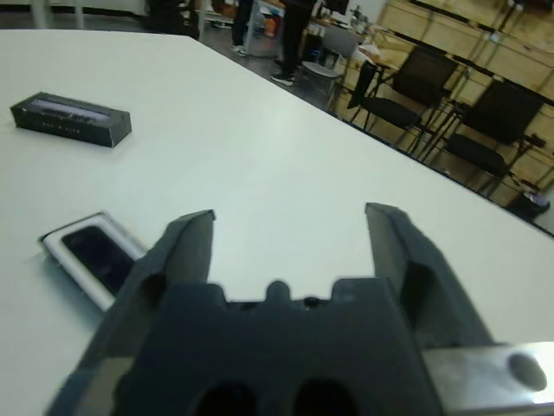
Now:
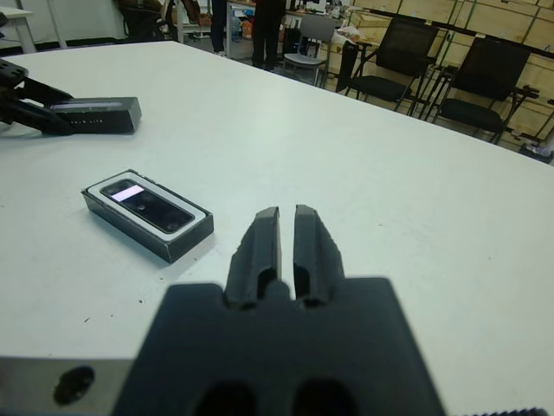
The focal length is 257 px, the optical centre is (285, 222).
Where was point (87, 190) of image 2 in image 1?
[46, 237]
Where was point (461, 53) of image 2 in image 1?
[477, 91]
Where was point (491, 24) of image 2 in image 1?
[510, 68]
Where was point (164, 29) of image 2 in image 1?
[185, 15]
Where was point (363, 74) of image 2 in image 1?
[378, 95]
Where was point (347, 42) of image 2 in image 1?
[367, 61]
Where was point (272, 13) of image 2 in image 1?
[296, 17]
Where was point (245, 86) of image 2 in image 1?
[255, 104]
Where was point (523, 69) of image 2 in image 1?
[533, 118]
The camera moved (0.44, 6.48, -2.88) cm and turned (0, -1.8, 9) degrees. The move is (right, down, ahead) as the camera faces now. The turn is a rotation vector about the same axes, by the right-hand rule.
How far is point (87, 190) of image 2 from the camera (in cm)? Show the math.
In image 1: (46, 237)
Lens distortion: small
Without the rotation = (46, 237) rotated by (0, 1.8, -9) degrees = (66, 272)
Disparity in y = 272 - 190 = 82 px
Pixels from centre = 272 - 222 = 50 px
Depth = (focal length * move down - pixels from centre * move ahead) / disparity = (257 * 6.48 - 50 * (-2.88)) / 82 = (1665.36 - (-144)) / 82 = 1809.36 / 82 = 22.1 cm
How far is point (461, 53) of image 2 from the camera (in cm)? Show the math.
In image 1: (477, 91)
Lens distortion: small
Without the rotation = (477, 91) rotated by (0, 1.8, -9) degrees = (466, 58)
Disparity in x = 466 - 461 = 5 px, too small to triangulate
Depth by eye: about 187.6 cm
